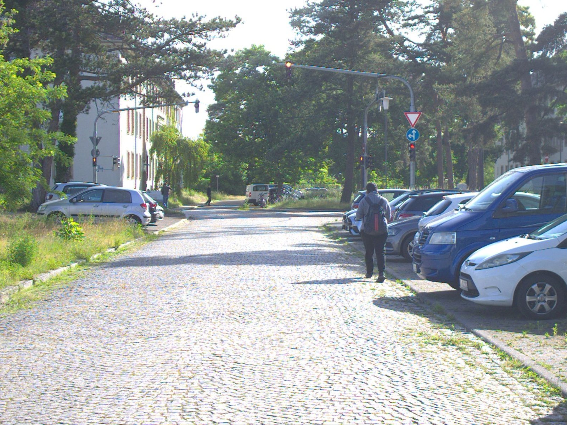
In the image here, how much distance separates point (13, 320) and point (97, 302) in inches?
76.1

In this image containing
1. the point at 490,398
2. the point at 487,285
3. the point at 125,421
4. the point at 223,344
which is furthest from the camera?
the point at 487,285

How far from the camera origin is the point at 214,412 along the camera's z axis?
26.6 ft

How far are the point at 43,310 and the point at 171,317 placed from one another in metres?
2.24

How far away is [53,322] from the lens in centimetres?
1412

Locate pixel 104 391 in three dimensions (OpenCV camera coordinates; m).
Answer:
(-1.33, 1.32, 9.01)

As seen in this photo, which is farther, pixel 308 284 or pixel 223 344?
pixel 308 284

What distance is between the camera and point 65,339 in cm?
1232

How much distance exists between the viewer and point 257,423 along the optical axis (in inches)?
307

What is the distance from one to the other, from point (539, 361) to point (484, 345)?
48.7 inches

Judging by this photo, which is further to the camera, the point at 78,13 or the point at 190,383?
the point at 78,13

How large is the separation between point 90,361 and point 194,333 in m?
2.23

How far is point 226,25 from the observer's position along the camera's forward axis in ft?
198

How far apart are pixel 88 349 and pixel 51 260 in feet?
35.4

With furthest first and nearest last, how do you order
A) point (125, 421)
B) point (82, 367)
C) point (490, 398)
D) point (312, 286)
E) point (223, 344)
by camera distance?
1. point (312, 286)
2. point (223, 344)
3. point (82, 367)
4. point (490, 398)
5. point (125, 421)

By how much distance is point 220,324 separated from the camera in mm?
13577

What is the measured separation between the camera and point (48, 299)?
691 inches

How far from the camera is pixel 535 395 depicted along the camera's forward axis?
9711mm

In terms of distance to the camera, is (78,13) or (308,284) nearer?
(308,284)

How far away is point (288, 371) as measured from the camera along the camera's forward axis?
1000 cm

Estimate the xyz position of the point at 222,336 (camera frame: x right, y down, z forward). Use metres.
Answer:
(-0.62, 1.26, 12.40)

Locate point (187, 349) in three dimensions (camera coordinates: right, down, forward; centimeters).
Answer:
(-90, 128, 1137)

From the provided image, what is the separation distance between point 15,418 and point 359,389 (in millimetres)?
2634
